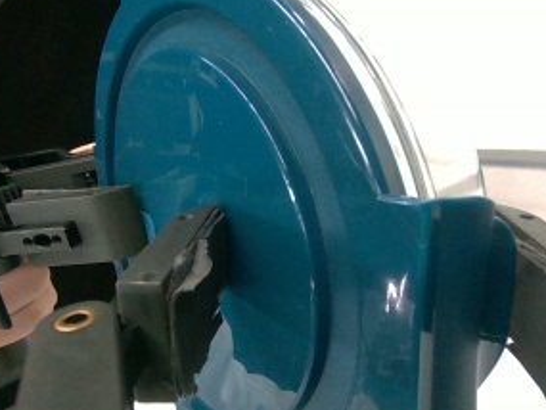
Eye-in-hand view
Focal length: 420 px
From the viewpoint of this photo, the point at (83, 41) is 109.4cm away.
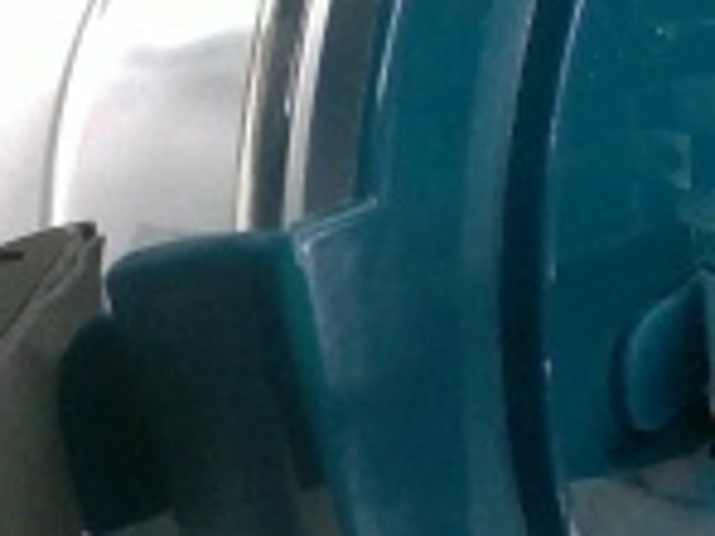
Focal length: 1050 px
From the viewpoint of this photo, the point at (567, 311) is 10.0cm away.
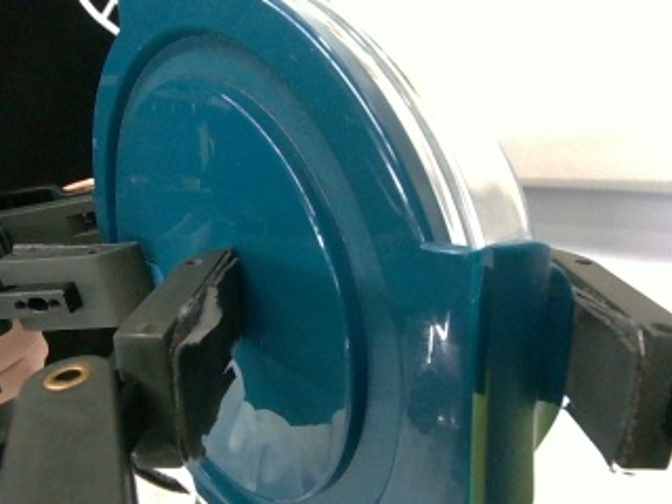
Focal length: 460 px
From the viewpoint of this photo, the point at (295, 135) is 8.1cm away.
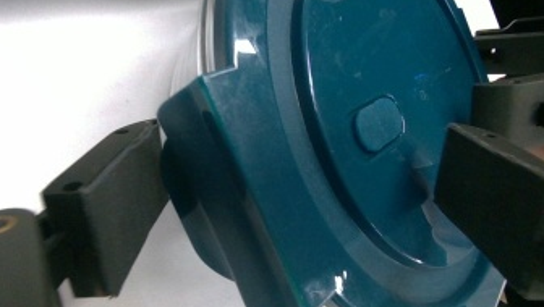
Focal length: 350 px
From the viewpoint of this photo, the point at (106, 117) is 11.7cm away.
